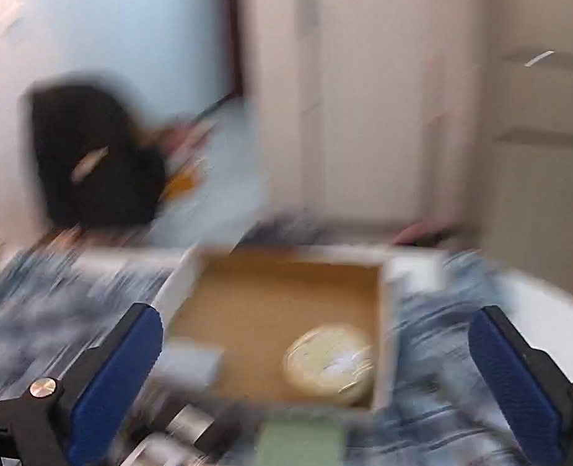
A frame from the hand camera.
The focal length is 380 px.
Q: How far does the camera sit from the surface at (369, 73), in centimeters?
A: The surface at (369, 73) lies at roughly 143.7 centimeters from the camera.
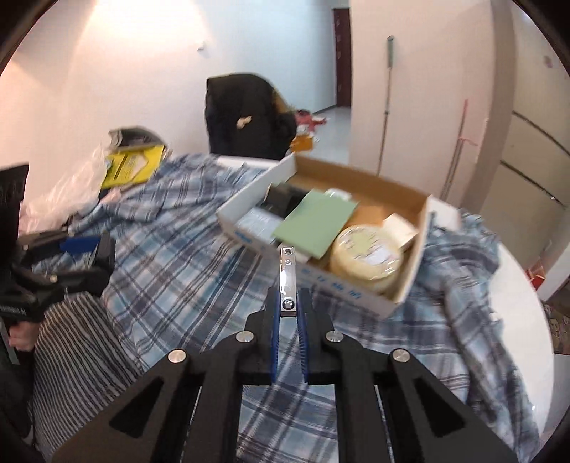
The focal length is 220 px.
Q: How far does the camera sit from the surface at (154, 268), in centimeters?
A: The surface at (154, 268) lies at roughly 26.9 centimeters from the camera.
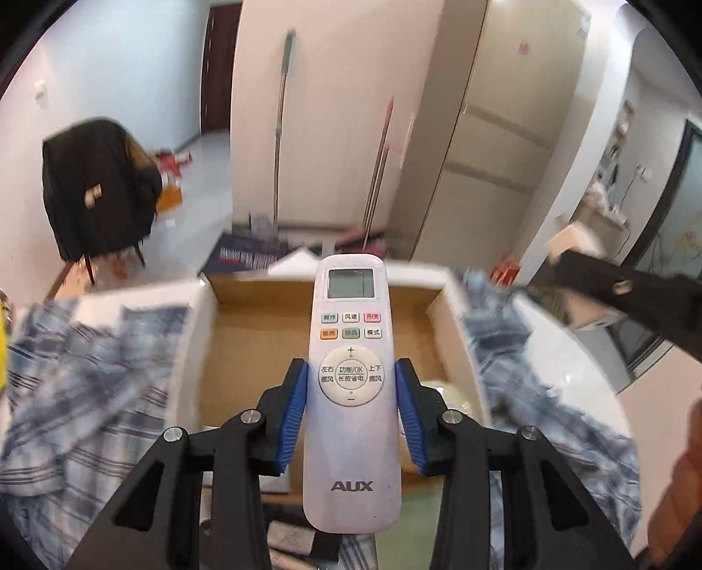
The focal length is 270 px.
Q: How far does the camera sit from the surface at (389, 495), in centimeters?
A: The surface at (389, 495) lies at roughly 8.4 centimeters from the camera.
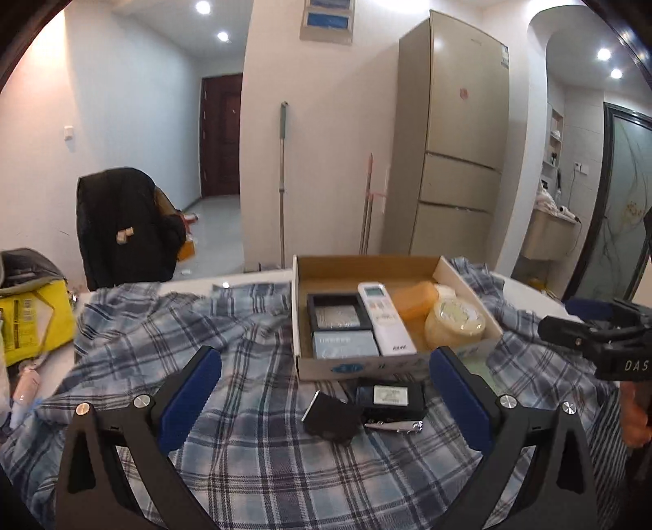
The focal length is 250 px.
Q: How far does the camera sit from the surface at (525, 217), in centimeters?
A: The surface at (525, 217) lies at roughly 131.1 centimeters from the camera.
